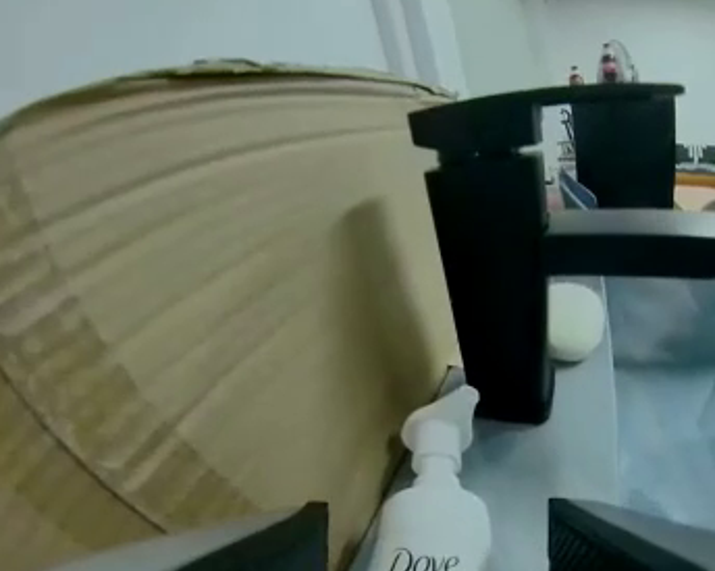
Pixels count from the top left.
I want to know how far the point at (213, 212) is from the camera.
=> 0.096 m
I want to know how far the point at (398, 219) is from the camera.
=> 0.177 m
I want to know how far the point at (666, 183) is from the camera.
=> 0.842 m
